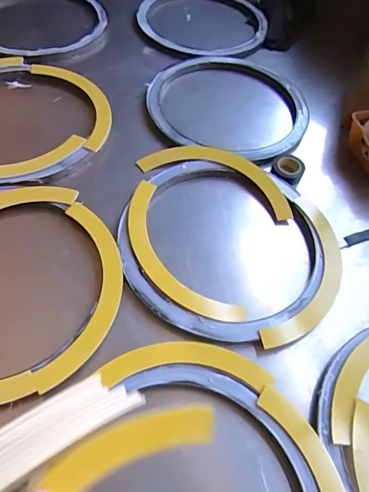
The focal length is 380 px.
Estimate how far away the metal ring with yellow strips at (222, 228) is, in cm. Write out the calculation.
Edge pixels: (118, 247), (340, 248)
True size: about 35.7 cm
Size in the image = sqrt((340 - 118)^2 + (248 - 247)^2) = 222 px
Distance from the camera = focal length * true size / size in the image = 380 * 35.7 / 222 = 61.1 cm
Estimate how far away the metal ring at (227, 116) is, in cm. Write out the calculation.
Edge pixels: (147, 86), (308, 124)
True size: about 35.2 cm
Size in the image = sqrt((308 - 147)^2 + (124 - 86)^2) = 165 px
Distance from the camera = focal length * true size / size in the image = 380 * 35.2 / 165 = 81.1 cm
